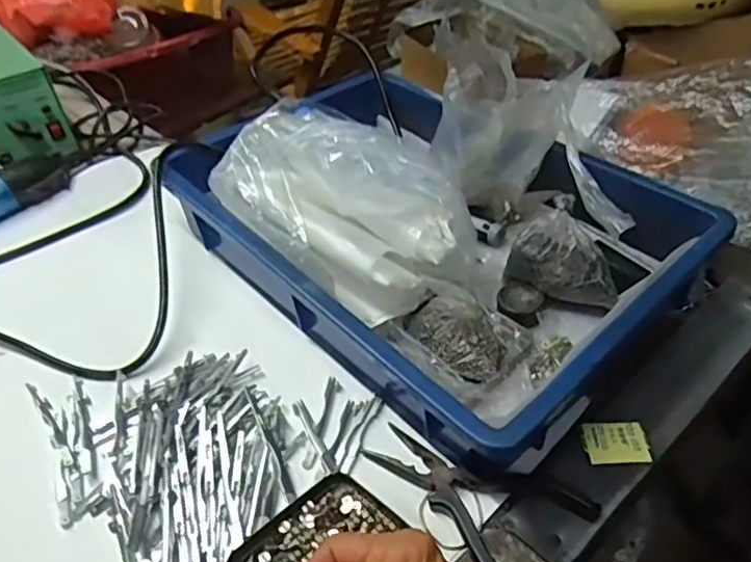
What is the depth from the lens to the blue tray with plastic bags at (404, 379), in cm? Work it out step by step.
Opposite edges: (169, 156), (532, 472)
Actual size parallel to the image plane ≈ 39.2 cm
Size in pixels = √((532 − 169)² + (472 − 156)²) = 481 px
Focal length ≈ 640 px
Distance = focal length × actual size ÷ size in pixels = 640 × 39.2 ÷ 481 = 52.2 cm
